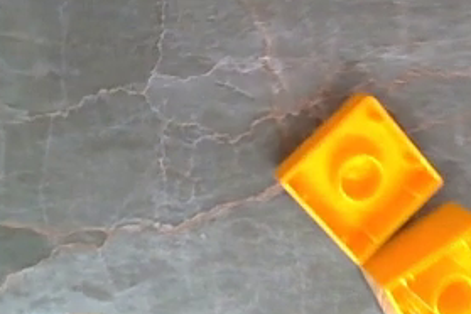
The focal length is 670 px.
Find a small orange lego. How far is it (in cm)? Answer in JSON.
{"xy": [357, 174], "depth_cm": 16.9}
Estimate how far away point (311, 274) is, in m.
0.183
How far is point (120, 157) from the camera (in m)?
0.164
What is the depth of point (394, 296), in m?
0.171
